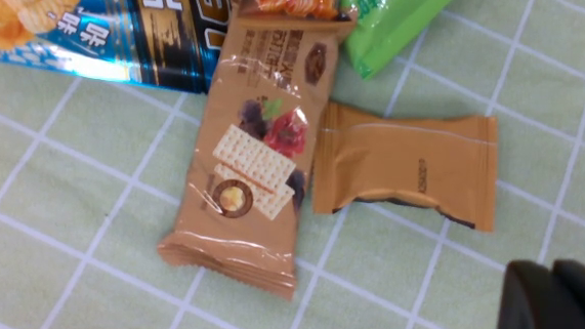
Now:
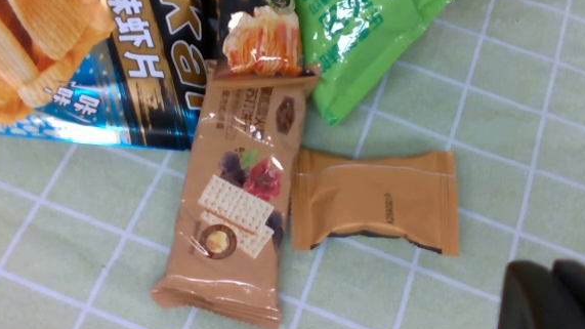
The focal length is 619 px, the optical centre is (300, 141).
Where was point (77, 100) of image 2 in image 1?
[84, 29]
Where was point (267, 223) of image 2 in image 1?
[288, 183]
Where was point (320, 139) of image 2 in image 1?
[349, 93]
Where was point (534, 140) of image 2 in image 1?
[582, 110]
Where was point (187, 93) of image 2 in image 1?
[207, 30]
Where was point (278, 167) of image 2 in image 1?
[303, 121]
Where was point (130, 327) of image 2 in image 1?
[132, 283]
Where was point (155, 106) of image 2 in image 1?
[170, 41]
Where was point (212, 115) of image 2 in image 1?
[234, 57]
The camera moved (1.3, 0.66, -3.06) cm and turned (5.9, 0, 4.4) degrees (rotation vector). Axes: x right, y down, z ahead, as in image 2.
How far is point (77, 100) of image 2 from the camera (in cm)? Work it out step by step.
In image 1: (84, 29)
Lens distortion: small
Corrected for the turn = (84, 29) rotated by (-5.9, 0, -4.4) degrees = (81, 110)
Shift in y = 110 − 100 = 10 px
Pixels from centre = 110 − 141 = -31 px
Depth = (focal length × move down − pixels from centre × move ahead) / shift = (619 × 0.66 − (-31) × (-3.06)) / 10 = (408.54 − 94.86) / 10 = 313.68 / 10 = 31.4 cm
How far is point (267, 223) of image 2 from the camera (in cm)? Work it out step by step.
In image 1: (288, 183)
Lens distortion: small
Corrected for the turn = (288, 183) rotated by (-5.9, 0, -4.4) degrees = (294, 248)
Shift in x = 294 − 267 = 27 px
Pixels from centre = 294 − 300 = -6 px
Depth = (focal length × move right − pixels from centre × move ahead) / shift = (619 × 1.3 − (-6) × (-3.06)) / 27 = (804.7 − 18.36) / 27 = 786.34 / 27 = 29.1 cm
